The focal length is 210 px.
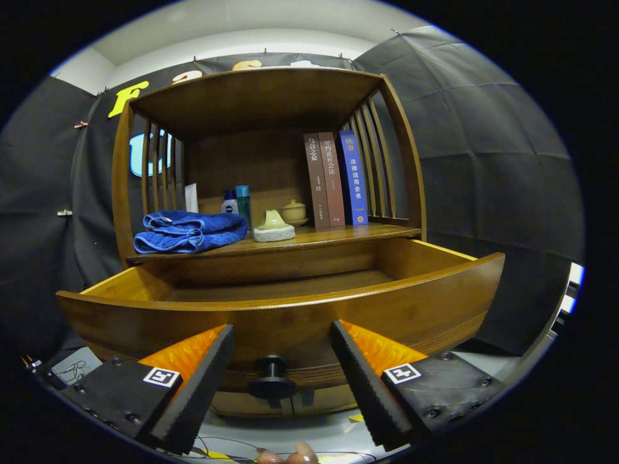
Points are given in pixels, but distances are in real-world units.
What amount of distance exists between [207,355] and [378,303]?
0.115 metres

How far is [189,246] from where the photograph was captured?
286mm

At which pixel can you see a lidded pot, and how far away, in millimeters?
(293, 211), 553 millimeters

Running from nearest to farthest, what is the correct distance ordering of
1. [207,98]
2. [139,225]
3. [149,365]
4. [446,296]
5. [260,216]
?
[149,365], [446,296], [207,98], [260,216], [139,225]

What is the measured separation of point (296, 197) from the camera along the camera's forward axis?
0.649 meters

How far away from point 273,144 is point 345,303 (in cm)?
63.0

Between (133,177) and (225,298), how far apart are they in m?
0.928

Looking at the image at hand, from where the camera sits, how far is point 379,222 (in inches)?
19.86

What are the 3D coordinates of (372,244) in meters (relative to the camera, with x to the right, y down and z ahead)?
(0.140, 0.031, 0.454)

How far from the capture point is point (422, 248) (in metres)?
0.313

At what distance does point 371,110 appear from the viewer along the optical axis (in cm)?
42.0

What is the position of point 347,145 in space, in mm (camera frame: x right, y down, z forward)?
(99, -239, 471)

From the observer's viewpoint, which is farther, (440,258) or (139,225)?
(139,225)

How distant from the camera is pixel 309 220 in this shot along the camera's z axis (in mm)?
597

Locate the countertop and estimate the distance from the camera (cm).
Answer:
(342, 235), 35.4 cm

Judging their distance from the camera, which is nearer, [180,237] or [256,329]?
[256,329]

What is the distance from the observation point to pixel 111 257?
2.582ft

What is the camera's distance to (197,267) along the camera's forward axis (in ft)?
1.325

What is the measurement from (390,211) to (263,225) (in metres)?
0.276

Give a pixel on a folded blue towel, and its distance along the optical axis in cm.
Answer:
(189,232), 30.2 cm
